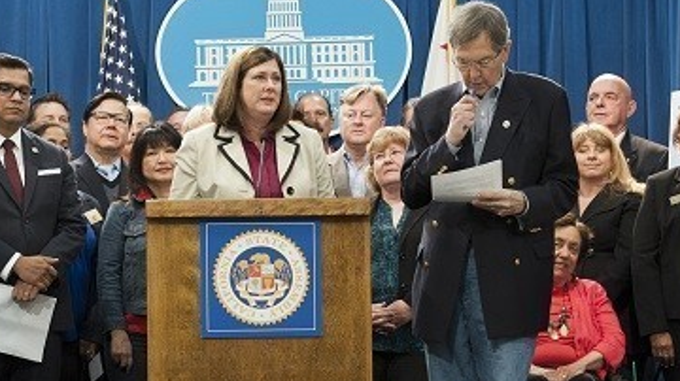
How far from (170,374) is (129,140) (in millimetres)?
3375

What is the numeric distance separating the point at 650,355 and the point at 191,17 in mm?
4150

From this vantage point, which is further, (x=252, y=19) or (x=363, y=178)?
(x=252, y=19)

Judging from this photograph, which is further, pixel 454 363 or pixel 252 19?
pixel 252 19

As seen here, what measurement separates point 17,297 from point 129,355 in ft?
3.52

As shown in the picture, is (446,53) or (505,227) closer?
(505,227)

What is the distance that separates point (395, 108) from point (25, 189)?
4.93m

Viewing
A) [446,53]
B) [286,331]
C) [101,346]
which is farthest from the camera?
[446,53]

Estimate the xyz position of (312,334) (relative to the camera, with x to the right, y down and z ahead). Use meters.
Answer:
(-0.08, 0.40, 4.29)

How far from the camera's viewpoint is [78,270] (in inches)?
255

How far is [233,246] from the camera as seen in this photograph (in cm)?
429

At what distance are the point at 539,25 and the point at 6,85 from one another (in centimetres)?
547

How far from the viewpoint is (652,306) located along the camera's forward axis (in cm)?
686

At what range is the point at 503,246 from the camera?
4.65 metres

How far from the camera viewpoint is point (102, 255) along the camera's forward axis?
6.33 metres

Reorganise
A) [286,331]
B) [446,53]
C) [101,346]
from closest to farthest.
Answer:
[286,331]
[101,346]
[446,53]

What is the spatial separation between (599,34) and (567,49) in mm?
250

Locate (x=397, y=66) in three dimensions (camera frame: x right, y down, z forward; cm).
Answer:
(37, -80, 1013)

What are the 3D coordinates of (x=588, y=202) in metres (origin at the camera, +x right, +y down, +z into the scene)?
(1.14, 0.06, 7.26)

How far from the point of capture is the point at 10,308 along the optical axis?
206 inches

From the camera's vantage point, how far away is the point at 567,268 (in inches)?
256

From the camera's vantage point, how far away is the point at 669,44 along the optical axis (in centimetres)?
1008

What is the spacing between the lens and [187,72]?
397 inches
